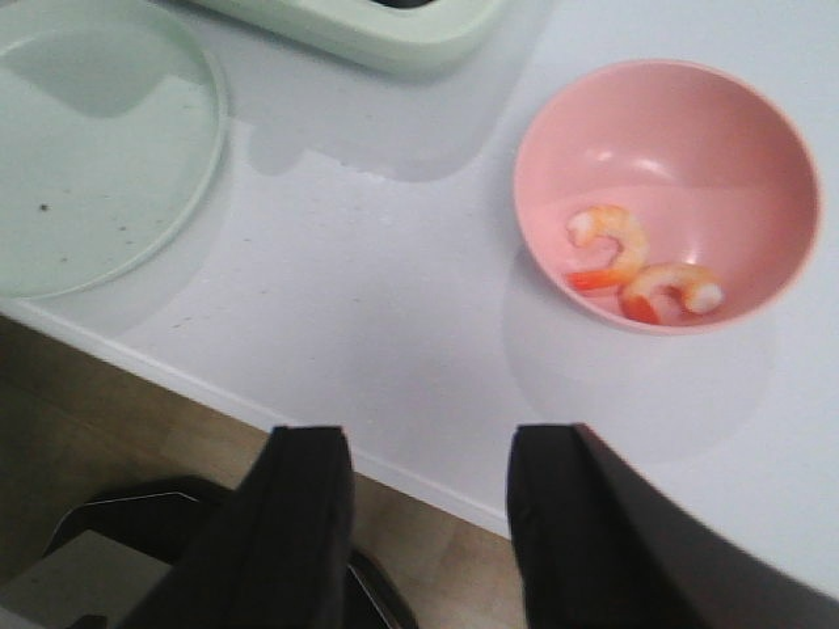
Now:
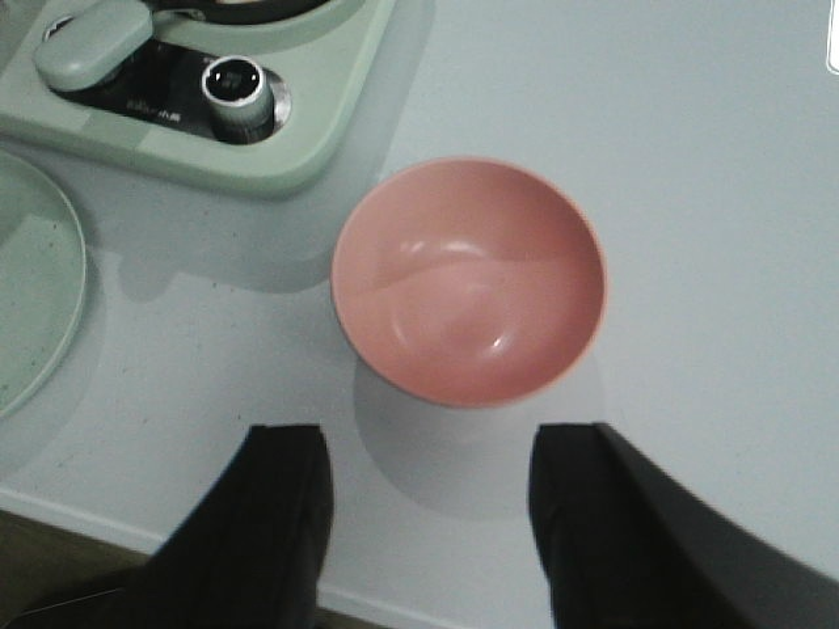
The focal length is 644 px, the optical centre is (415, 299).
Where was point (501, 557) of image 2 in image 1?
hidden
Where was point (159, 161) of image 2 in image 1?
[310, 18]
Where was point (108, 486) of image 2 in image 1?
[223, 354]
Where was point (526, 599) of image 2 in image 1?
hidden
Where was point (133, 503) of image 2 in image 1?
[247, 374]
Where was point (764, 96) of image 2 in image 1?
out of view
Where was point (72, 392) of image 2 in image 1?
[195, 256]
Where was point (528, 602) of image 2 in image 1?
hidden
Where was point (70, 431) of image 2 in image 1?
[190, 295]
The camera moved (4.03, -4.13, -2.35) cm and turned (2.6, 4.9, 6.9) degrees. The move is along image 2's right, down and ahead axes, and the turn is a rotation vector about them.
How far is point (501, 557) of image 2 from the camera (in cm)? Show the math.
Match in image 1: hidden, so can't triangulate
Estimated depth ≈ 32.6 cm
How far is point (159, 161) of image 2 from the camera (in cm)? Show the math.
Match in image 1: (310, 18)
Lens distortion: small
With the camera's turn undone = (310, 18) rotated by (-2.6, -4.9, -6.9) degrees = (223, 65)
Parallax in y = 65 − 161 = -96 px
Pixels from centre = 65 − 299 = -234 px
Depth = (focal length × move down − pixels from centre × move ahead) ÷ parallax = (644 × (-4.13) − (-234) × (-2.35)) ÷ (-96) = (-2659.72 − 549.9) ÷ (-96) = -3209.62 ÷ (-96) = 33.4 cm
